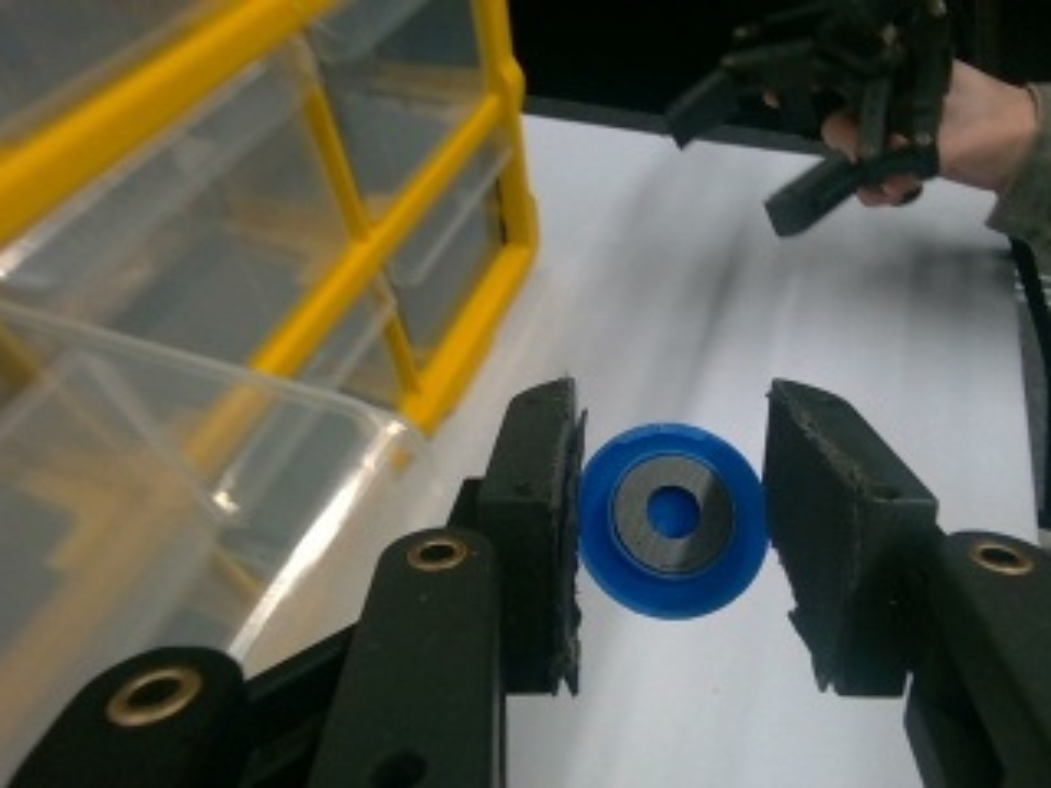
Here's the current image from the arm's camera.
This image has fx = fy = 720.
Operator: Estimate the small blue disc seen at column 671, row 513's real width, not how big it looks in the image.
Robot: 0.9 inches
